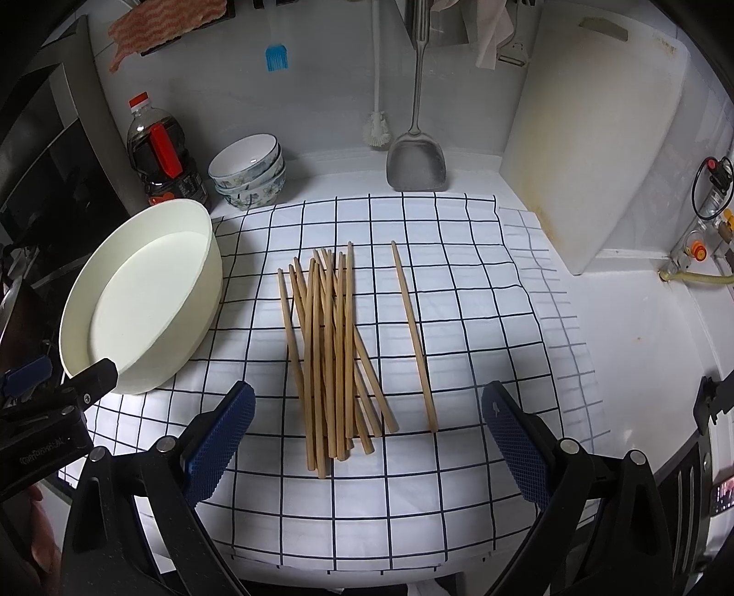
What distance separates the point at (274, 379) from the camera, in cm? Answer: In this image, the depth of the point at (274, 379) is roughly 27.1 centimeters.
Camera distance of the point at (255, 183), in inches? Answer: The point at (255, 183) is at a depth of 13.9 inches.
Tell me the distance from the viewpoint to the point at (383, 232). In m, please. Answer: Along the camera's viewing axis, the point at (383, 232) is 0.372 meters out.
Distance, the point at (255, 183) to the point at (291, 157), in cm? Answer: The Euclidean distance from the point at (255, 183) to the point at (291, 157) measures 12.9 centimeters.
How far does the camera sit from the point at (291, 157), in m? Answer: In camera coordinates, the point at (291, 157) has a depth of 0.439 meters.
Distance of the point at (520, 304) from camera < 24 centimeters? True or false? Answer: False.
